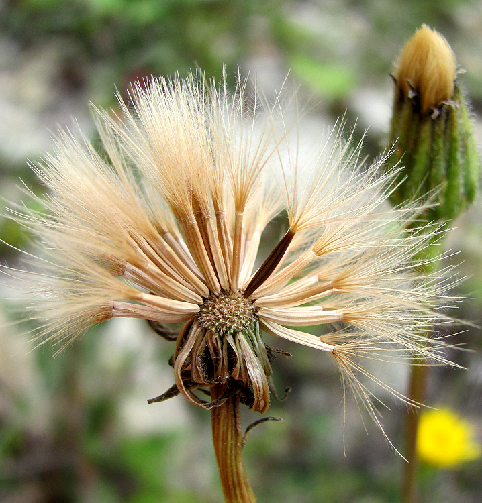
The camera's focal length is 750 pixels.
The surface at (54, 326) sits 6.0 centimeters from the camera.
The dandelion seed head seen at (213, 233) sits 6.1 centimeters from the camera.
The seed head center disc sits 5.8 centimeters from the camera.
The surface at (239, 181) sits 6.2 centimeters from the camera.
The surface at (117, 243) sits 5.8 centimeters from the camera.
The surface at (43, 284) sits 6.1 centimeters from the camera.
